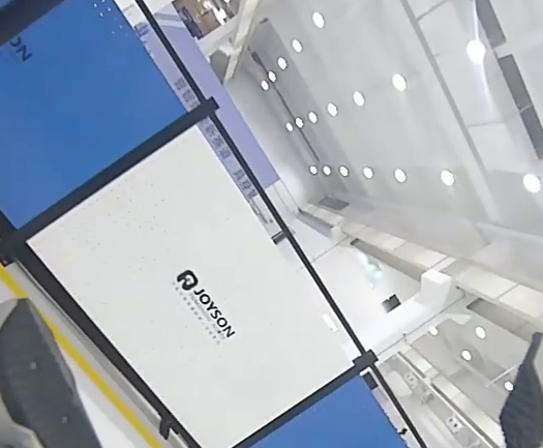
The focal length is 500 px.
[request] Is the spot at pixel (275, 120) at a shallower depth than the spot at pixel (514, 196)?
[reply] No
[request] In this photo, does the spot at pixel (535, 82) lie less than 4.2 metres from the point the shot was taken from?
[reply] No
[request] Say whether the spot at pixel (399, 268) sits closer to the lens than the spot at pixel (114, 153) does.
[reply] No
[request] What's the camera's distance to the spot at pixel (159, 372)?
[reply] 2.43 metres from the camera.
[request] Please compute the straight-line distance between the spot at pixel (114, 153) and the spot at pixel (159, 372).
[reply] Looks like 1.07 metres.
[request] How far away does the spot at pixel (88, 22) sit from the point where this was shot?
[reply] It's 2.23 metres away.
